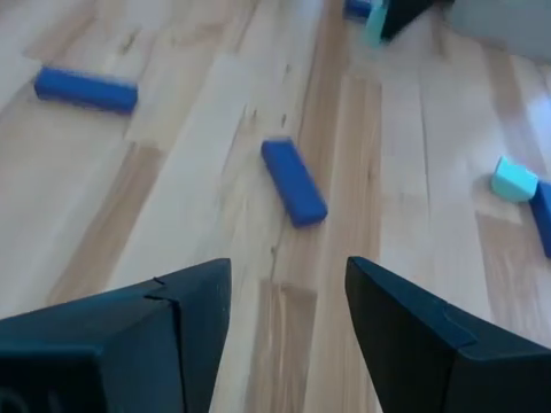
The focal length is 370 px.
The spot at 478,273 or the spot at 170,53, which one's closer?
The spot at 478,273.

Depth-wise, the spot at 184,73 or the spot at 344,391: which comes first?
The spot at 344,391.

Would you say the spot at 91,16 or the spot at 262,341 is farther from the camera?
The spot at 91,16.

Could you estimate how far the spot at 265,55 is from the camera?
15.2 inches.

Quick check: how far is the spot at 478,273 from the spot at 344,391?
5.9 inches.

Distance, the spot at 265,55 to the spot at 170,53?
3.8 inches.

